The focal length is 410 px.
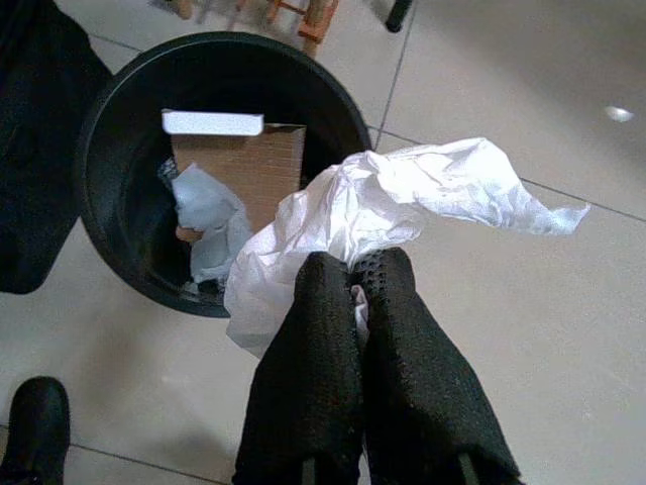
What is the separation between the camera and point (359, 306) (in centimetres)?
7.5

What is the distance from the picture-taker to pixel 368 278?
0.085 metres

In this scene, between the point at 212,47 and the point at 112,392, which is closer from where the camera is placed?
the point at 212,47

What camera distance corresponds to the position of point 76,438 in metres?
0.527

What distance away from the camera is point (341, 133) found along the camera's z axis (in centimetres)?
39.3

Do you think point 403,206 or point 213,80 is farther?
point 213,80

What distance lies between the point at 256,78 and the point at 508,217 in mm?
360

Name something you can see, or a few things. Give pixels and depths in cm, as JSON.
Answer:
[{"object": "bin", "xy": [120, 120], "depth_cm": 37.4}]

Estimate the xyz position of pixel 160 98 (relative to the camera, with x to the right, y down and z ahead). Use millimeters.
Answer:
(-160, -138, 402)

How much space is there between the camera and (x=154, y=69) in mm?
365

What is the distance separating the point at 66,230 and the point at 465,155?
581mm

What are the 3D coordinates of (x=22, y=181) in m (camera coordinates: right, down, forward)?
(-0.318, -0.060, 0.431)

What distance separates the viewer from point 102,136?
1.169 ft

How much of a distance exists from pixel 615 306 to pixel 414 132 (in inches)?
16.79

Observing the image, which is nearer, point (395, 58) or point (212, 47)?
point (212, 47)

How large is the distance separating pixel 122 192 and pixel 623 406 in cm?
75.2

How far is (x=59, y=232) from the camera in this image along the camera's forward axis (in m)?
0.531

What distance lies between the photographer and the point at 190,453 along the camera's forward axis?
20.98 inches
